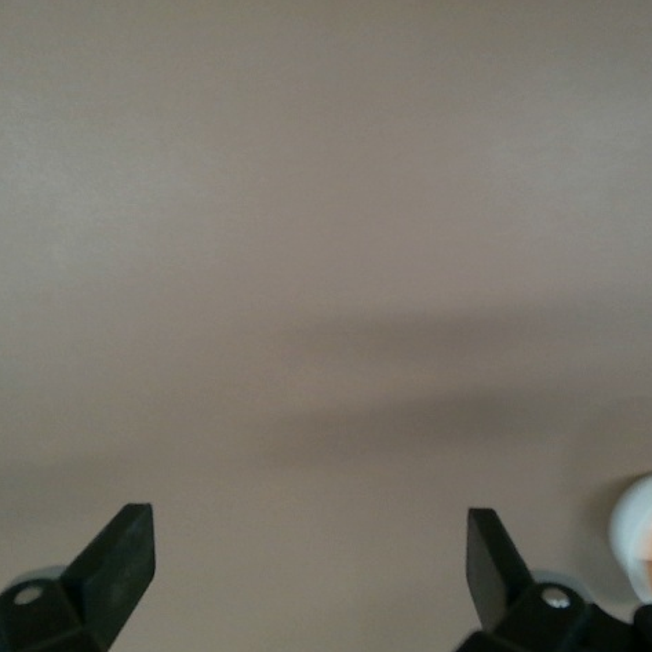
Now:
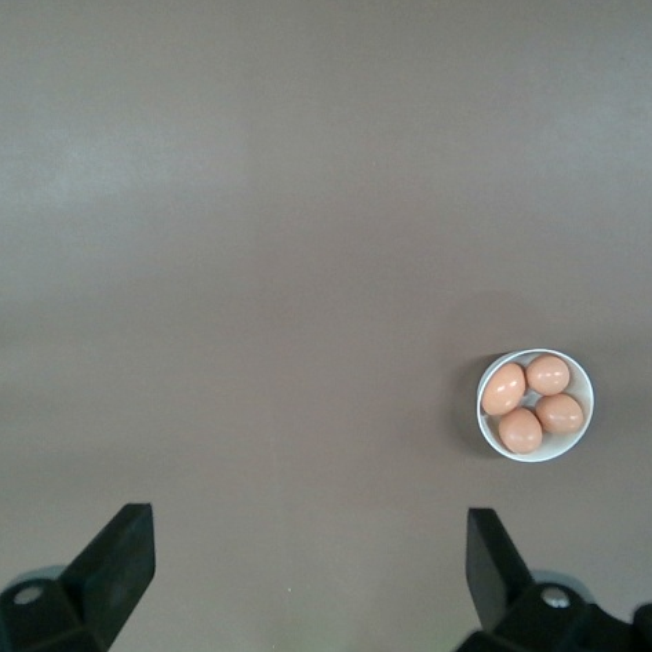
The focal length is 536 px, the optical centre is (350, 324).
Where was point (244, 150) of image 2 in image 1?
[335, 208]
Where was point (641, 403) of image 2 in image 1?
out of view
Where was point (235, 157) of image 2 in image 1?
[321, 217]
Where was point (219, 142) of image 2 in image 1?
[301, 195]
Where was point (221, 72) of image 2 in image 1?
[307, 96]
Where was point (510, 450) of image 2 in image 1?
out of view
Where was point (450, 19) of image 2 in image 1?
[614, 46]
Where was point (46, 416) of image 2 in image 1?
hidden
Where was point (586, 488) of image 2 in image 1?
out of view
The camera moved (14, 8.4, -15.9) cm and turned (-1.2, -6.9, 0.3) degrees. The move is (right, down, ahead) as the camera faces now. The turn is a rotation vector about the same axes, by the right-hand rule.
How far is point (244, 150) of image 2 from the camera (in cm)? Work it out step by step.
In image 1: (335, 208)
Lens distortion: small
Corrected for the turn = (335, 208) rotated by (1.2, 6.9, -0.3) degrees = (399, 196)
Shift in x = 399 − 244 = 155 px
Pixels from centre = 399 − 350 = 49 px
Depth = (focal length × move right − pixels from centre × move ahead) ÷ shift = (536 × 14 − 49 × (-15.9)) ÷ 155 = (7504 − (-779.1)) ÷ 155 = 8283.1 ÷ 155 = 53.4 cm
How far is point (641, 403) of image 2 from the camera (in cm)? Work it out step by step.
In image 1: out of view, so can't triangulate
Estimated depth ≈ 58.6 cm
